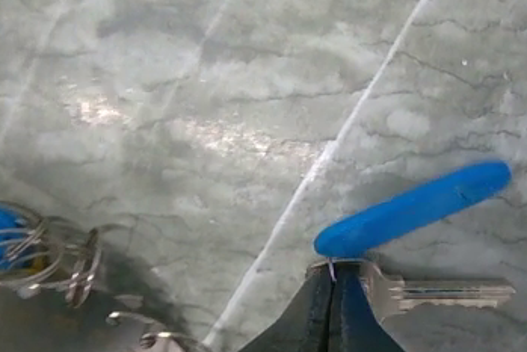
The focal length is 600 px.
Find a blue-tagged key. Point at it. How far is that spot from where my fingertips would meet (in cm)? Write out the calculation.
Where the fingertips would meet: at (332, 285), depth: about 14.9 cm
Blue-tagged key: at (458, 191), depth: about 14.4 cm
Ahead = object depth - fingertip depth = 14.4 - 14.9 = -0.5 cm
Right of the fingertips: about 3.1 cm
Down from the fingertips: about -2.4 cm
Total distance = sqrt(ahead^2 + right^2 + down^2) = sqrt((-0.5)^2 + 3.1^2 + (-2.4)^2) = 4.0 cm
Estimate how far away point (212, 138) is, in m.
0.15
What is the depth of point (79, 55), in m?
0.15
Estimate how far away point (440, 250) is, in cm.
15.3
